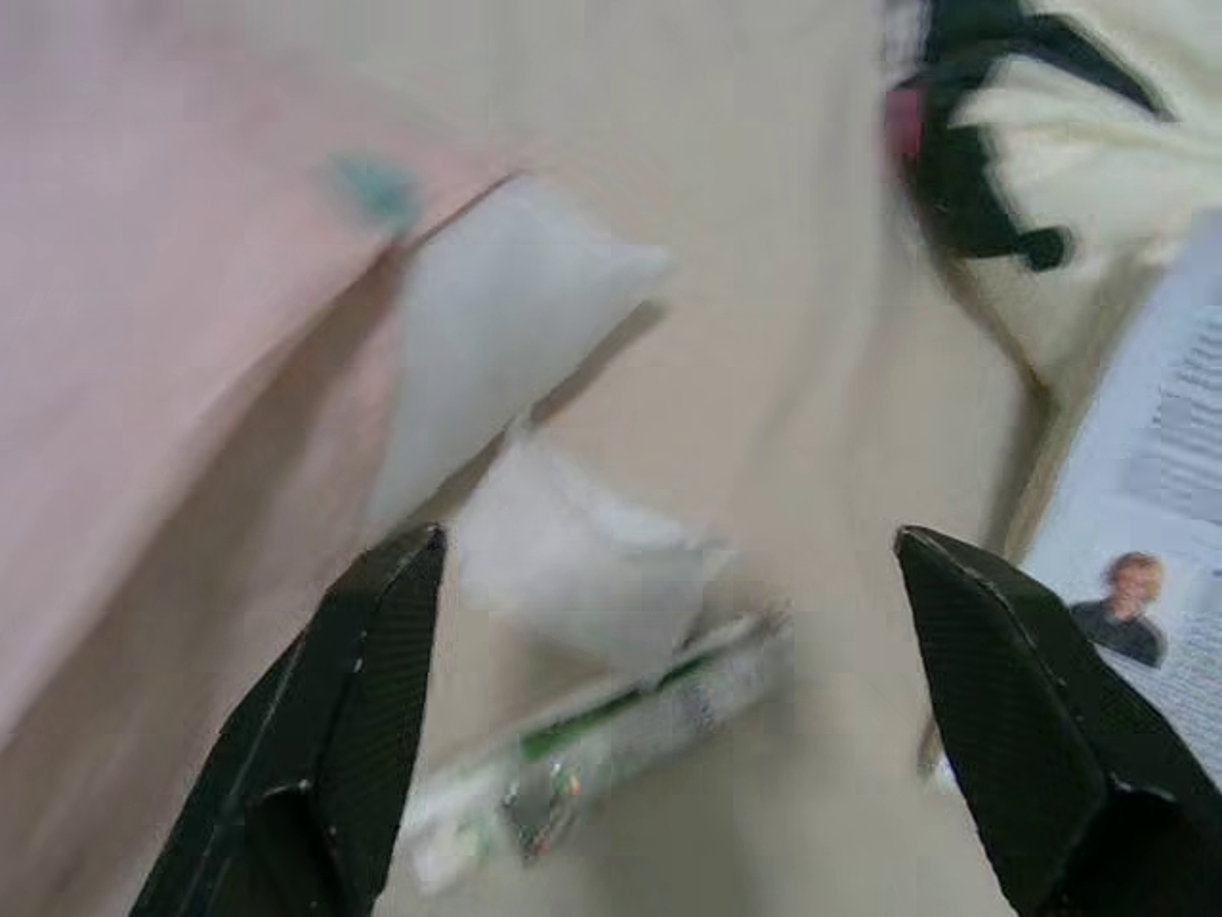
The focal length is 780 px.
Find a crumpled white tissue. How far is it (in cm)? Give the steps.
Location: (585, 556)
Opposite edges: (468, 498), (688, 633)
Apparent size = √((688 − 468)² + (633 − 498)²) = 258 px
Actual size ≈ 9.7 cm
Distance from the camera = focal length × actual size ÷ apparent size = 780 × 9.7 ÷ 258 = 29.3 cm
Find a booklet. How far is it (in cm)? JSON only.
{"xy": [1146, 572], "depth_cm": 25.0}
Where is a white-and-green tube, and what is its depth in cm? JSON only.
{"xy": [613, 747], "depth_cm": 25.9}
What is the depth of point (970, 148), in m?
0.34
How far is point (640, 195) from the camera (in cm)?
38.4
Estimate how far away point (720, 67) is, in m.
0.44
